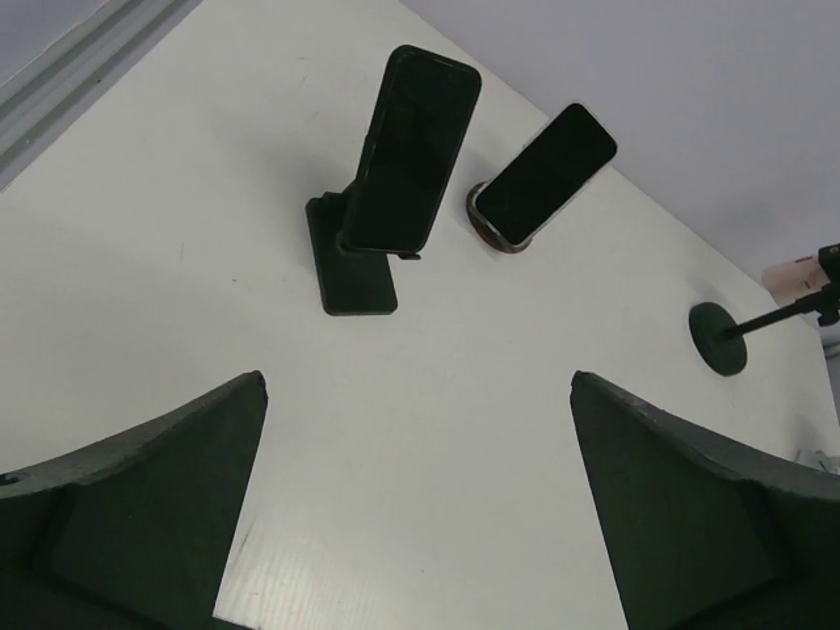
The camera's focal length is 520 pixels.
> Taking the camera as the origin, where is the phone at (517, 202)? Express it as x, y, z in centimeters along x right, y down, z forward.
(9.9, -12.5, 53.6)
